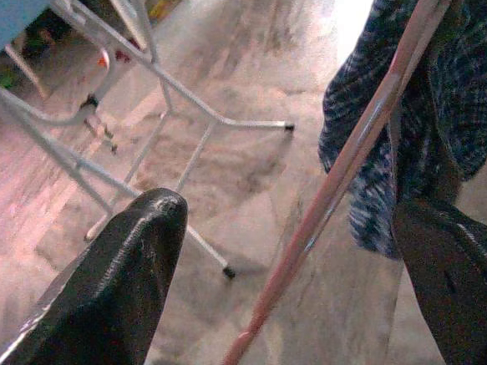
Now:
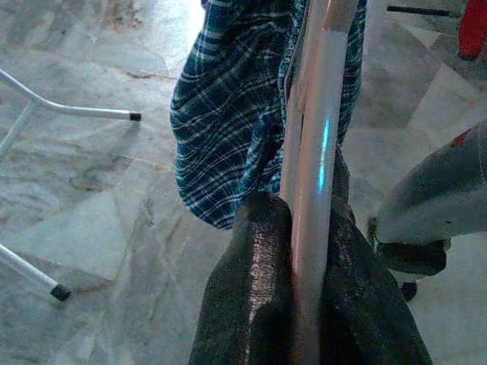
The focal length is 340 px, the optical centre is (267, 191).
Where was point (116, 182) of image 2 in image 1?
[272, 185]
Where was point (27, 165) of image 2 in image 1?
[208, 171]
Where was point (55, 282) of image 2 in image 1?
[226, 263]
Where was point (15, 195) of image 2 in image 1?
[200, 193]
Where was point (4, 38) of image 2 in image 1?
[195, 74]
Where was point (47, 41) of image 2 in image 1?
[224, 71]
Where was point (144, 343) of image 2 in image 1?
[292, 323]
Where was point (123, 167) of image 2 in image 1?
[278, 172]
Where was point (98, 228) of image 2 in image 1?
[257, 223]
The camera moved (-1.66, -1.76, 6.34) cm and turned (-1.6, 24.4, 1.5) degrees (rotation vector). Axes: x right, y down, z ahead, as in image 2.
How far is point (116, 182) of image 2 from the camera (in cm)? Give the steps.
Same point in image 1: (272, 185)
Lens distortion: small
Without the rotation = (272, 185) rotated by (1.6, -24.4, -1.5) degrees = (118, 176)
Shift in y = 176 - 182 = -6 px, too small to triangulate
Depth ≈ 84.6 cm
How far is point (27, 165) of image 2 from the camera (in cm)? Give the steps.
Same point in image 1: (208, 171)
Lens distortion: small
Without the rotation = (208, 171) rotated by (1.6, -24.4, -1.5) degrees = (34, 161)
Shift in x = 34 - 27 = 7 px, too small to triangulate
Depth ≈ 86.4 cm
